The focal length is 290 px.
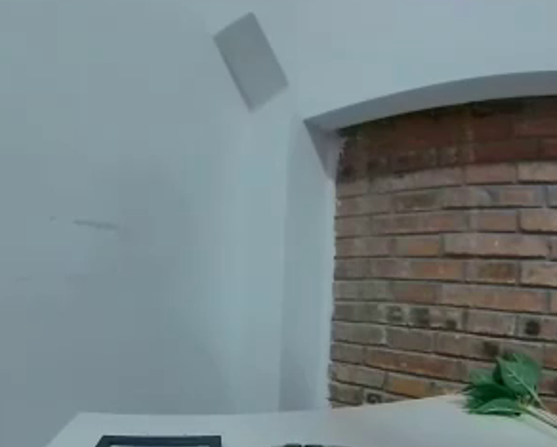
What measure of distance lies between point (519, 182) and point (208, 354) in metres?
0.83

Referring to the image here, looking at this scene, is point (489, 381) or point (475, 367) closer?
point (489, 381)

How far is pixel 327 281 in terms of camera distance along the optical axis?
2.574 feet

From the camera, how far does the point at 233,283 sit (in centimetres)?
71.9

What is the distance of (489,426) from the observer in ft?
0.97

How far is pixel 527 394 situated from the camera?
31.1 centimetres

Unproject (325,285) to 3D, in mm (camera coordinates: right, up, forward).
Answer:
(130, -169, 780)

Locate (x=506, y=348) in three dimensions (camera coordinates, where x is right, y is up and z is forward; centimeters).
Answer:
(49.8, -24.2, 47.4)

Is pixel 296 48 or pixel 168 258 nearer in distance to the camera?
pixel 168 258

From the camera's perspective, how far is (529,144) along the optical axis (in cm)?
55.1

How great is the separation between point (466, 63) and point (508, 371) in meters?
0.62

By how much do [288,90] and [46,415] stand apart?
891 mm

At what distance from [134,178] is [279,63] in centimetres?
46.4

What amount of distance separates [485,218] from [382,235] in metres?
0.26

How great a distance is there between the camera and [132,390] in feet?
1.54

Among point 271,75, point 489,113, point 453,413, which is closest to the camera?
point 453,413

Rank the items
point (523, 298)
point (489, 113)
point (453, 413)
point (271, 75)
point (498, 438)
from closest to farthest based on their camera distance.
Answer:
1. point (498, 438)
2. point (453, 413)
3. point (523, 298)
4. point (489, 113)
5. point (271, 75)

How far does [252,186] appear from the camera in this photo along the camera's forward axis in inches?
30.34

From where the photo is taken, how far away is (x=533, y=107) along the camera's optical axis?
0.56 m

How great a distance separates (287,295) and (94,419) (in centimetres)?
46.7

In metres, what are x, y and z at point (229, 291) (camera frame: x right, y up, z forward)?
(-0.124, -0.166, 0.704)

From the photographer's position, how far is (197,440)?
27.8cm

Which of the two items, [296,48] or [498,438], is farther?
[296,48]
